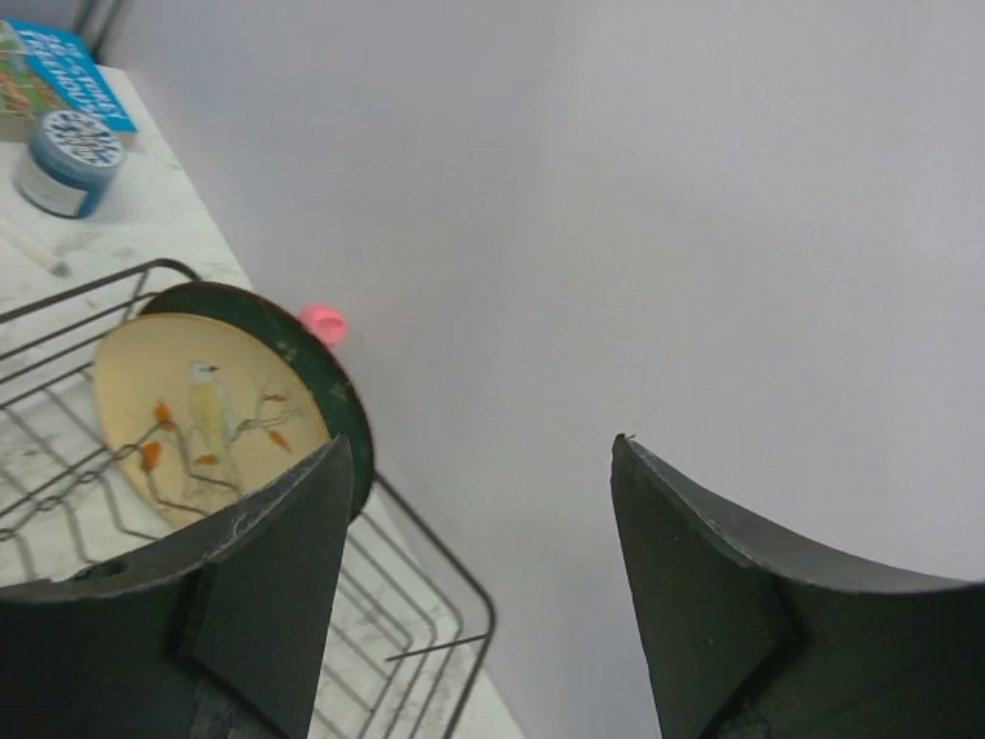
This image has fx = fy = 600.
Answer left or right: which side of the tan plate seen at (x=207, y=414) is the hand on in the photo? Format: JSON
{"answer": "right"}
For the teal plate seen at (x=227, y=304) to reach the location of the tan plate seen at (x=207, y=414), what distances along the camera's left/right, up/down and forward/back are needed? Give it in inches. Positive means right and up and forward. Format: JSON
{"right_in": -1.3, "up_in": -2.9, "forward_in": 1.7}
